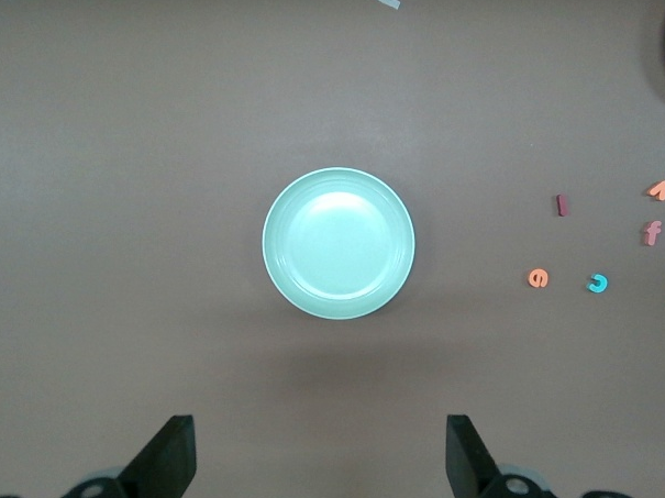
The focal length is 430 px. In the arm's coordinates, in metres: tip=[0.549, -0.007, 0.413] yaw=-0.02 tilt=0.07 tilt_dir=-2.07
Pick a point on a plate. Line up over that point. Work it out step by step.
Plate: pixel (339, 244)
Where the gripper would land: (351, 261)
Gap right in the picture ≈ -0.017 m
Gap up in the picture ≈ 0.023 m
Picture right, in the arm's axes = (cos(yaw), sin(yaw)) = (cos(-0.02), sin(-0.02)) = (1.000, -0.020)
Picture up, in the arm's axes = (-sin(yaw), cos(yaw)) = (0.020, 1.000)
Move = gap right * picture right + gap up * picture up = -0.017 * (1.000, -0.020) + 0.023 * (0.020, 1.000) = (-0.017, 0.023) m
Goal = tip + move = (0.549, -0.007) + (-0.017, 0.023) = (0.532, 0.016) m
Length of the move = sqrt((-0.017)^2 + 0.023^2) = 0.029 m
Lined up before the move (within 0.02 m)? 0.029 >= 0.02, so no
